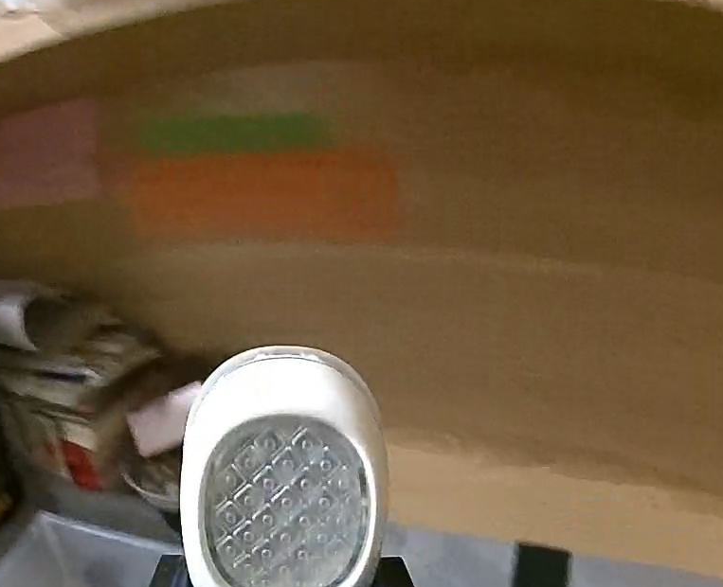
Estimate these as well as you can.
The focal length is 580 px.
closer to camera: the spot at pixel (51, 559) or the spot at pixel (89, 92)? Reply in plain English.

The spot at pixel (51, 559), it seems.

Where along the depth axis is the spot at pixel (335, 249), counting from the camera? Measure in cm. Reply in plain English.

Approximately 41.5cm.

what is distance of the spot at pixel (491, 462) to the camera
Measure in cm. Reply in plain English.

It's about 43.0cm away.

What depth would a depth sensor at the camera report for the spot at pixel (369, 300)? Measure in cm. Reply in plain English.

The camera is 42.0cm from the spot at pixel (369, 300).

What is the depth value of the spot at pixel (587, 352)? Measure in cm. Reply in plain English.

It's about 38.9cm away.

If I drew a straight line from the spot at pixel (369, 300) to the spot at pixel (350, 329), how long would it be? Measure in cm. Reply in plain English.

I get 2.7cm.

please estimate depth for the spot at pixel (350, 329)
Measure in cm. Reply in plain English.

Somewhere near 43.0cm.

